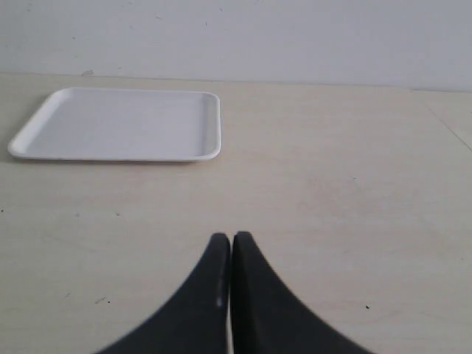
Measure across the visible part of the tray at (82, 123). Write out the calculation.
Actual size ≈ 26.0 cm
Edges: (27, 122), (219, 126)
Apparent size = √((219 - 27)² + (126 - 122)²) = 192 px
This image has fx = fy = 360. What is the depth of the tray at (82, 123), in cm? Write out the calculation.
Distance from the camera = focal length × actual size / apparent size = 360 × 26.0 / 192 = 48.8 cm
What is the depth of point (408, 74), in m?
0.676
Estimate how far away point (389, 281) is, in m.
0.328
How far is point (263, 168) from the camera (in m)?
0.456
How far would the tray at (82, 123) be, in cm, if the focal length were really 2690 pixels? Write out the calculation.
Distance from the camera = focal length × actual size / apparent size = 2690 × 26.0 / 192 = 364.3 cm
